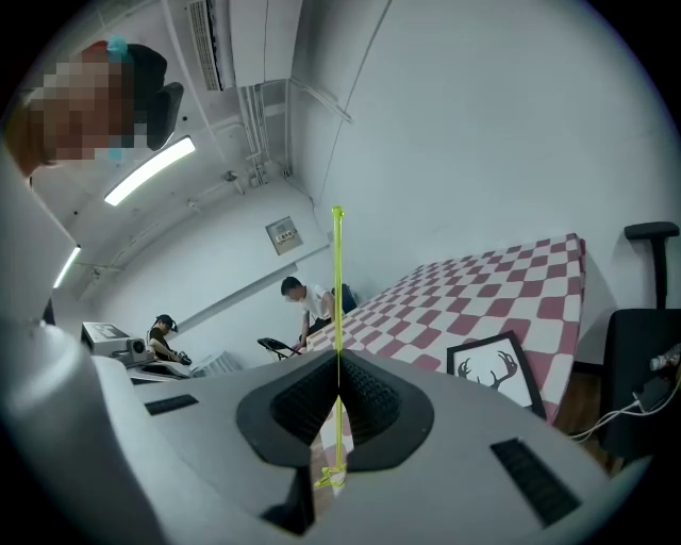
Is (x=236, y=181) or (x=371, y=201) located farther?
(x=236, y=181)

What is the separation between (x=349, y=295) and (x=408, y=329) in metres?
1.601

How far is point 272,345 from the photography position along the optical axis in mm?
1427

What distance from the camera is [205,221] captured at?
2280 mm

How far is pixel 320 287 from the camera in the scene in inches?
69.30

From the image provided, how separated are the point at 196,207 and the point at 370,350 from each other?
3.056 meters

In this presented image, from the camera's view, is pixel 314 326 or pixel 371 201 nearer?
pixel 371 201

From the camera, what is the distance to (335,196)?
6.158 feet

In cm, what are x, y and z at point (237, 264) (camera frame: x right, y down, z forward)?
(-169.7, -10.6, 240.4)

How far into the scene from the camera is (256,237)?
251.1 cm

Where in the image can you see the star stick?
(337, 287)

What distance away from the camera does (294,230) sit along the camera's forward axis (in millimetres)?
2692

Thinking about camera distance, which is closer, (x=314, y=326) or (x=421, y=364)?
(x=421, y=364)

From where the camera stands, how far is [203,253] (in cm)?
225.0

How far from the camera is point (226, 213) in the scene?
238.8 cm

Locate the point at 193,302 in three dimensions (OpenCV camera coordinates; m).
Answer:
(-2.503, 0.544, 2.145)

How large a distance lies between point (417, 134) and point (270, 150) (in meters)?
2.370

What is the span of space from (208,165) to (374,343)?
2986 mm
